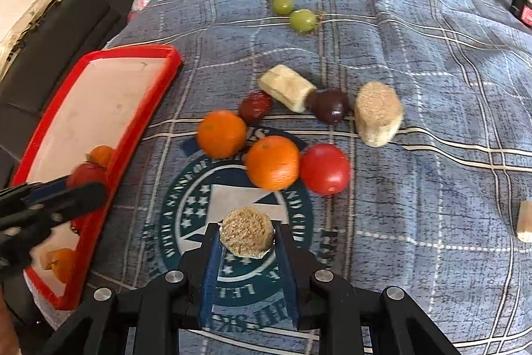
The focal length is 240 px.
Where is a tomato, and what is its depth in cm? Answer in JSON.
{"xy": [325, 168], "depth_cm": 13.6}
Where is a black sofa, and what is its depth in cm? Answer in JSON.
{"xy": [83, 12], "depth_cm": 72.3}
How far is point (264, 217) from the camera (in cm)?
11.0
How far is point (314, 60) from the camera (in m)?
0.18
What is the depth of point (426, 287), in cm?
10.6
